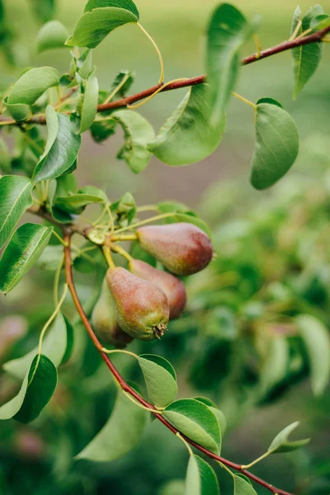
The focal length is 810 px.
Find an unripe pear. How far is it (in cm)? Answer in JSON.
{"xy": [177, 247], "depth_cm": 55.7}
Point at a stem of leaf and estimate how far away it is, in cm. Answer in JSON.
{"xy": [157, 50], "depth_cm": 55.5}
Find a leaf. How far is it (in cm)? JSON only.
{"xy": [223, 56], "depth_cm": 44.4}
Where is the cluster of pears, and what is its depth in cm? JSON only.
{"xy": [151, 285], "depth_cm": 51.9}
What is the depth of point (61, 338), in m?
0.56
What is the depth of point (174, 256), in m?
0.56
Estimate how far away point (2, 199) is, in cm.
50.9
